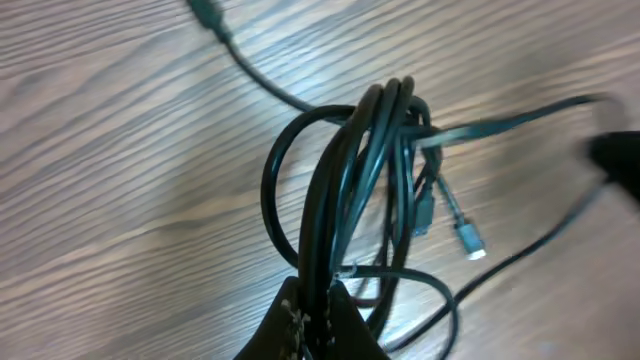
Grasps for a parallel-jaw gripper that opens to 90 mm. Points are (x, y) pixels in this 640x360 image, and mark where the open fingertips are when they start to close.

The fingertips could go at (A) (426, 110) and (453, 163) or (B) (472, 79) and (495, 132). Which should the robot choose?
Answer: A

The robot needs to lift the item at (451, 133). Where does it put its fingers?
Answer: [[445, 109], [449, 162]]

